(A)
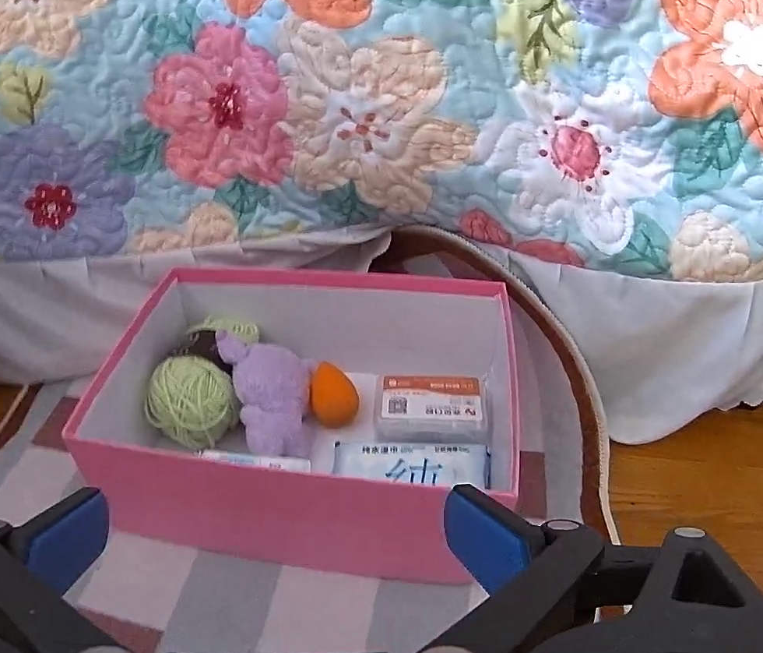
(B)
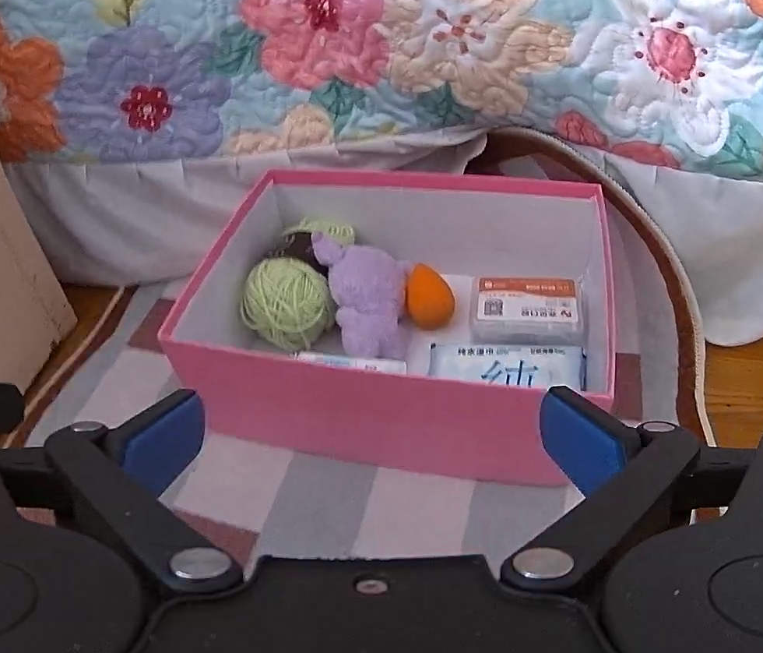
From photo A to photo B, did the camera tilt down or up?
Down
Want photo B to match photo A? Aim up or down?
Up
